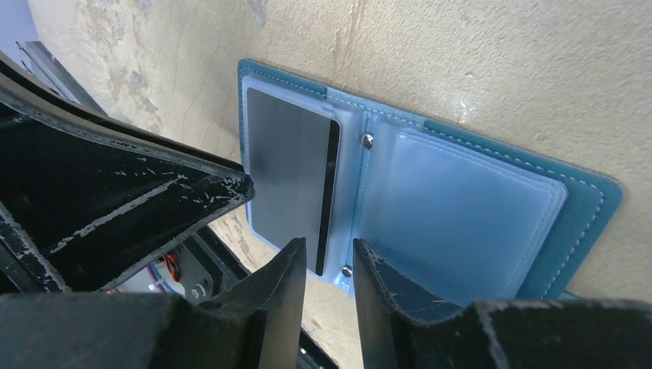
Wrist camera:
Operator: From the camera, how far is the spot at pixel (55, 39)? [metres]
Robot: 0.333
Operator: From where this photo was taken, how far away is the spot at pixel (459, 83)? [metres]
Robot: 0.104
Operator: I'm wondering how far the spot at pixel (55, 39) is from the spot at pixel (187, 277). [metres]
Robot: 0.276
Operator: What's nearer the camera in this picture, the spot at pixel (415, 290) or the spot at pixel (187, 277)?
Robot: spot at pixel (415, 290)
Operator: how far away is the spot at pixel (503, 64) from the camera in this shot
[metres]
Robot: 0.094
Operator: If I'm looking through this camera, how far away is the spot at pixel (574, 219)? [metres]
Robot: 0.095
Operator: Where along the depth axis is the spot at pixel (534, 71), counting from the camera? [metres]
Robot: 0.090
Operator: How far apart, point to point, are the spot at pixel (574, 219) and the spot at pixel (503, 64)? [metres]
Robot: 0.049
